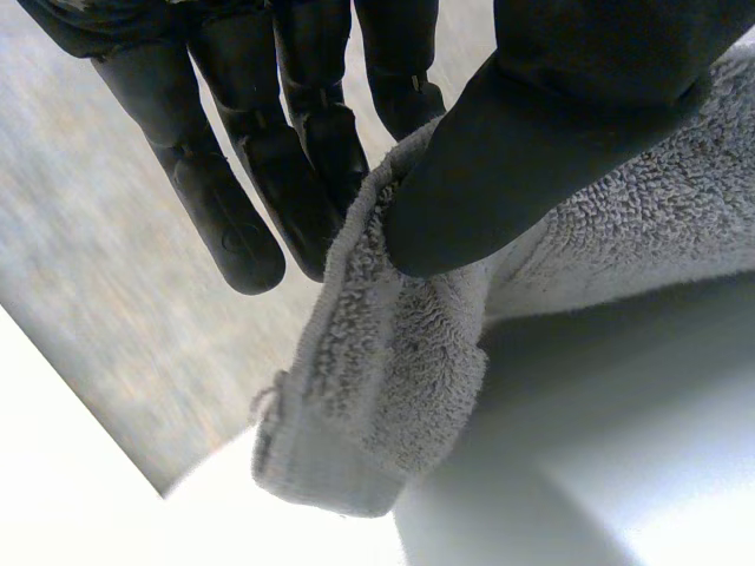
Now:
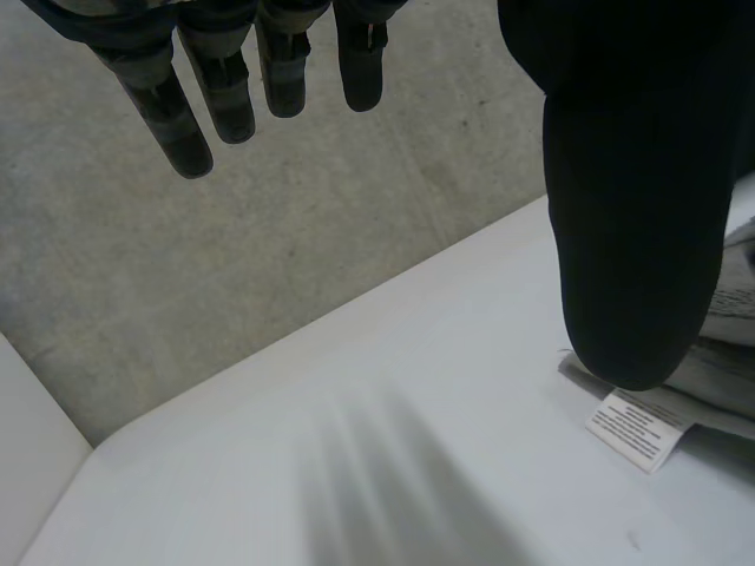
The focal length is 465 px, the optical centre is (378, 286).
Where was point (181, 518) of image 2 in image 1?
out of view
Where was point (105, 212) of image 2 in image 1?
[156, 237]
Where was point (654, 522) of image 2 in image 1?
out of view
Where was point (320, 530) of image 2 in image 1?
out of view
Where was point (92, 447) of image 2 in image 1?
[162, 495]
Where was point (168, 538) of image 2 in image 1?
out of view
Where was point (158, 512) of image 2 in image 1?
out of view
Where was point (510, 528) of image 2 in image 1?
out of view
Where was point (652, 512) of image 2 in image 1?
out of view
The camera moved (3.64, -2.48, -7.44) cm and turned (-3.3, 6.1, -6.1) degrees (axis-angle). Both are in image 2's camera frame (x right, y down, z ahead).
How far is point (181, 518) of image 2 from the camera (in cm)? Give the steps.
Same point in image 1: out of view, so can't triangulate
Depth ≈ 35.6 cm
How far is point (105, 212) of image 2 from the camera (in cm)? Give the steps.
Same point in image 1: (156, 237)
Lens distortion: small
Corrected for the turn = (156, 237) rotated by (3.3, -6.1, 6.1) degrees = (98, 178)
Shift in y = 178 - 212 = -34 px
Pixels from centre = 178 - 286 = -108 px
Depth = (focal length * move down - pixels from centre * move ahead) / shift = (465 * (-2.48) - (-108) * (-7.44)) / (-34) = (-1153.2 - 803.52) / (-34) = -1956.72 / (-34) = 57.6 cm
